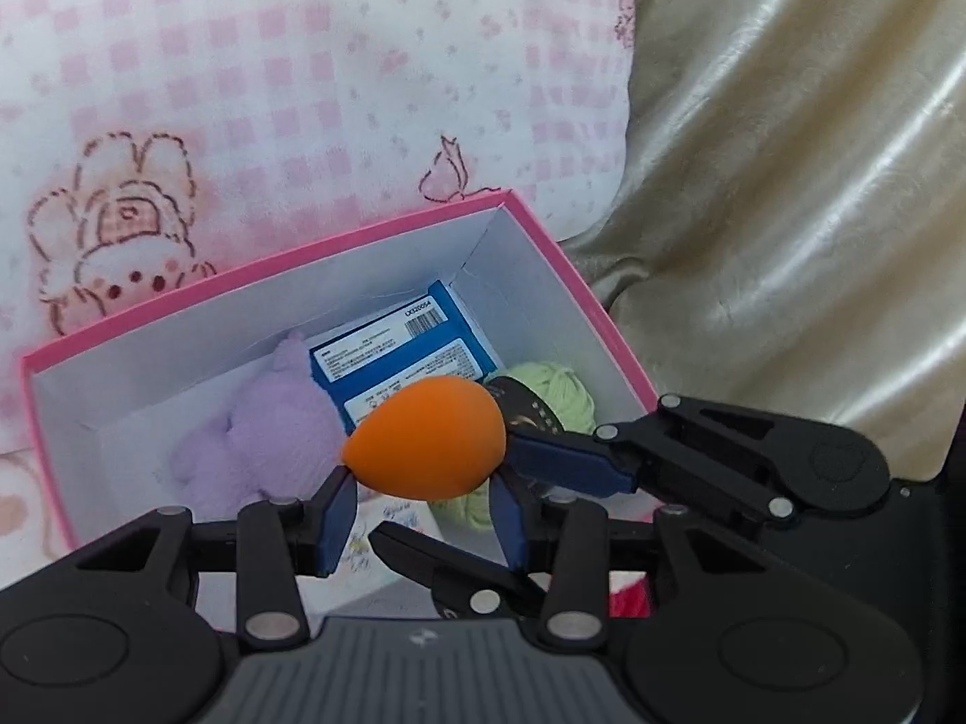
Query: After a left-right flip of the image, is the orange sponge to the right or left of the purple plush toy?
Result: Left
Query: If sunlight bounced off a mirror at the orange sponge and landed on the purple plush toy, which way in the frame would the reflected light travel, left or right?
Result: Left
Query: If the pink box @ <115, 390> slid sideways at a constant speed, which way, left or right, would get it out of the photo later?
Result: Right
